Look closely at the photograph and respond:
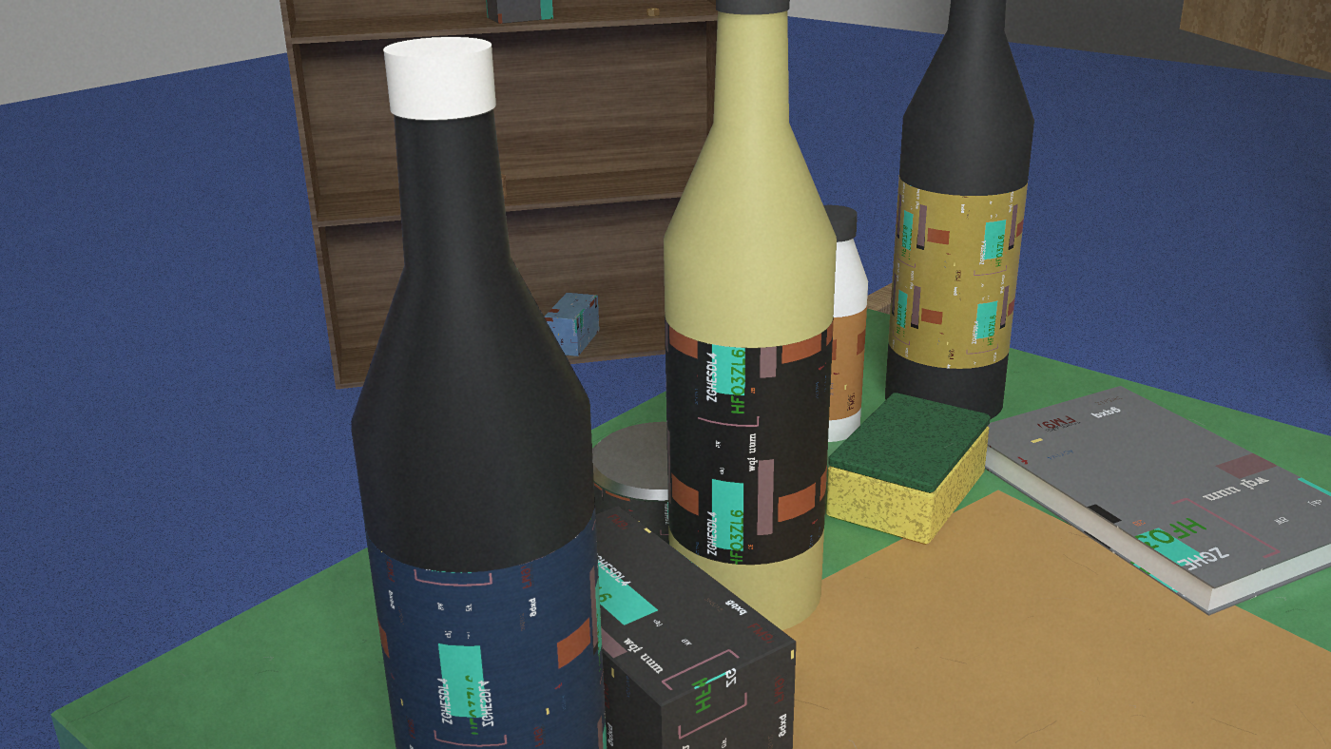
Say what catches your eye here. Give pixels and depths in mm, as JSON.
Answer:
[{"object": "sponge", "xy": [907, 467], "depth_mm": 658}]

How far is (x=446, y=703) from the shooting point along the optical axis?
403 mm

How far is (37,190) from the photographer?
11.285 ft

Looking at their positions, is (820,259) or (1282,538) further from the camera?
(1282,538)

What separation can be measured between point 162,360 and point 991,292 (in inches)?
79.16

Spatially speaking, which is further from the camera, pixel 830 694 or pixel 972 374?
pixel 972 374

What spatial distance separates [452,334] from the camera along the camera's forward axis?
363 millimetres

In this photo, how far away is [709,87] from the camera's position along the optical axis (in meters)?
2.321

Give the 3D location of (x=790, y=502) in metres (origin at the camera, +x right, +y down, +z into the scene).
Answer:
(0.057, 0.058, 0.566)

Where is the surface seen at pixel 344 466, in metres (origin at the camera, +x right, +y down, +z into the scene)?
(-0.516, 0.148, 2.000)

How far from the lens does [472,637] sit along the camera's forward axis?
39.0 centimetres

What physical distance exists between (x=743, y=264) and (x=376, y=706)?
25.4 centimetres

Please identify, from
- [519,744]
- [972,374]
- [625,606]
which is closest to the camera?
[519,744]

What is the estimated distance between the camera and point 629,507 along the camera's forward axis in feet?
2.142

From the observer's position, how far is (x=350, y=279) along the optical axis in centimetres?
234.8

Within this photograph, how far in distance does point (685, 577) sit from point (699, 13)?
1772mm

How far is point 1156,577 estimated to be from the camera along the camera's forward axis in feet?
2.059
